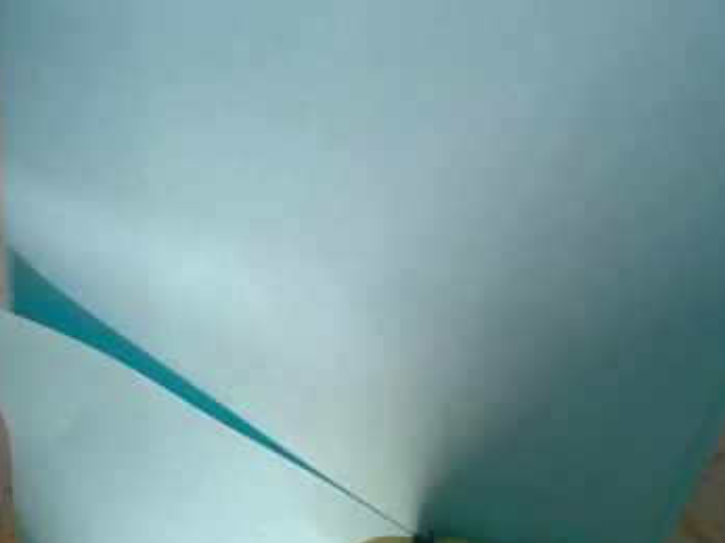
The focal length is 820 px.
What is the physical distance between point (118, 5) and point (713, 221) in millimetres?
71

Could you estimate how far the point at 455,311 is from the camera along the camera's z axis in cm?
8.1

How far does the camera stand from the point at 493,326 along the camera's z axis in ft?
0.258

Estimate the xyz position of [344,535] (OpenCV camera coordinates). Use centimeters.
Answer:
(-0.2, 3.3, 10.1)

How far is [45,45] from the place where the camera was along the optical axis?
0.353ft

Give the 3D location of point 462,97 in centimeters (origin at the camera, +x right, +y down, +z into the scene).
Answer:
(0.9, -1.6, 7.4)

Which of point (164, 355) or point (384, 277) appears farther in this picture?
point (164, 355)

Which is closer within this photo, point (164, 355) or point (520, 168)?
point (520, 168)

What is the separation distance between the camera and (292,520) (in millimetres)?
106

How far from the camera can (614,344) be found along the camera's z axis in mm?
72

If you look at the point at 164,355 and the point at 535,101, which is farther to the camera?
the point at 164,355

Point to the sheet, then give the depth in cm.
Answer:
(459, 122), 7.5 cm

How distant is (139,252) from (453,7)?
0.056m

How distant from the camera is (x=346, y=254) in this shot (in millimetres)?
87

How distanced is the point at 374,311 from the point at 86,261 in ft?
0.161

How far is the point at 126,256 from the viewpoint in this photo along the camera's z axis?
0.110m

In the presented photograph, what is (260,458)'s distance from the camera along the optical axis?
0.106 m
